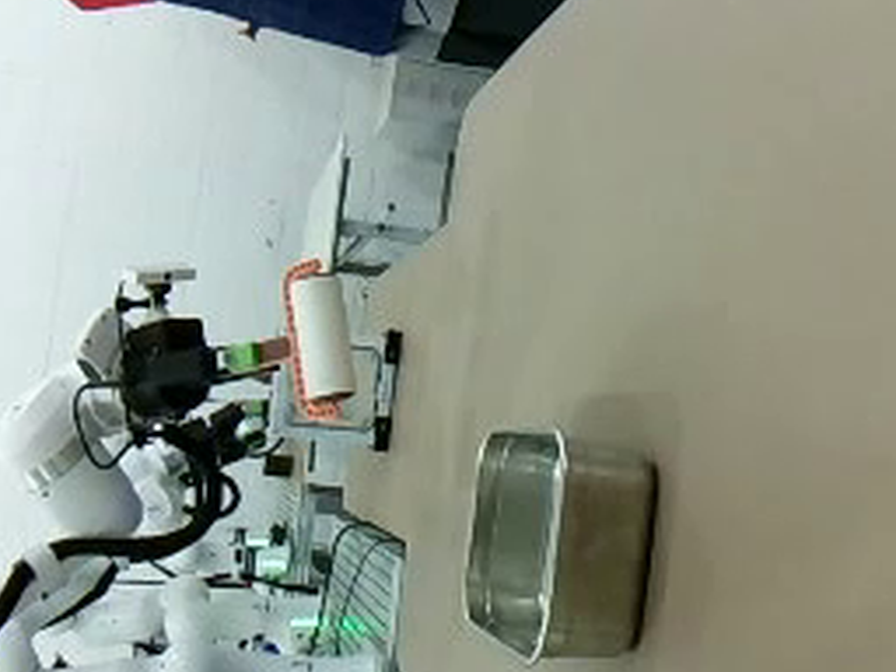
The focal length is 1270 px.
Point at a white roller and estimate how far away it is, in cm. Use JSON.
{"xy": [320, 306], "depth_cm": 103.8}
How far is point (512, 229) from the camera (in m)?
1.042
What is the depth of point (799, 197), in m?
0.558
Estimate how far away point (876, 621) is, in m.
0.455
